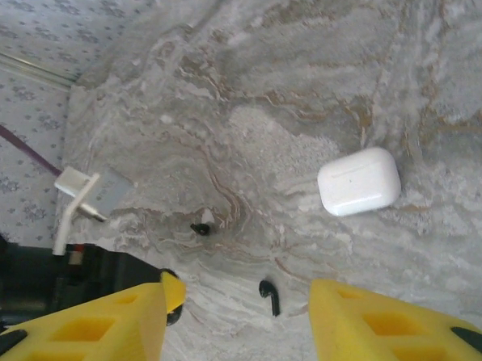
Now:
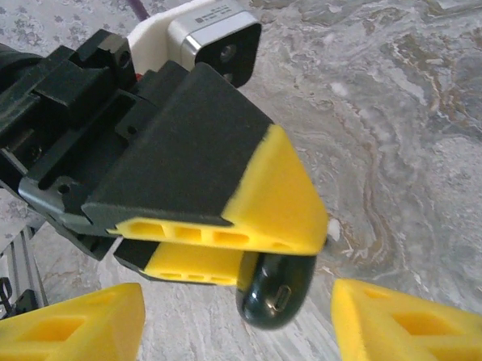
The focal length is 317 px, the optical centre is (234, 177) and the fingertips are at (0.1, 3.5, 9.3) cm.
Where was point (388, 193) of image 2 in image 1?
[223, 170]
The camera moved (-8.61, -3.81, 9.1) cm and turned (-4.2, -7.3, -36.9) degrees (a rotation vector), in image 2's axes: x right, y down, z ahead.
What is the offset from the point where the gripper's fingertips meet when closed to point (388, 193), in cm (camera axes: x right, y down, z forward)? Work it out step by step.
In image 1: (223, 170)
Lens distortion: small
Corrected for the turn = (223, 170) rotated by (4.2, 7.3, 36.9) degrees = (275, 156)
Shift in x = 275 - 388 = -113 px
Pixels from centre = 275 - 234 = 41 px
Depth = (focal length * move right - pixels from centre * move ahead) / shift = (317 * (-8.61) - 41 * 9.1) / (-113) = (-2729.37 - 373.1) / (-113) = -3102.47 / (-113) = 27.5 cm
Right of the camera ~ 13.5 cm
Down from the camera ~ 1.4 cm
Offset = (right, down, depth) - fingertips = (13.5, 1.4, 27.5) - (0.1, 3.5, 9.3) = (13.4, -2.1, 18.2) cm
Would the fingertips close on that exact spot? no
